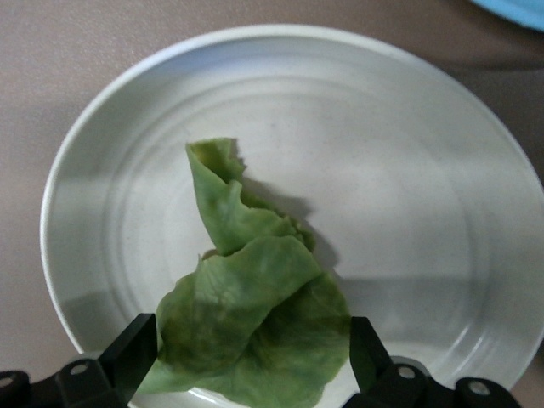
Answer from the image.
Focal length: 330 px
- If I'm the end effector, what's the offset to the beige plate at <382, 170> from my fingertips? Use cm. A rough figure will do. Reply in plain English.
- I'd say 5 centimeters right, 8 centimeters up and 3 centimeters back.
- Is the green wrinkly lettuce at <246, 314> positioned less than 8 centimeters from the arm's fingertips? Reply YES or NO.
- YES
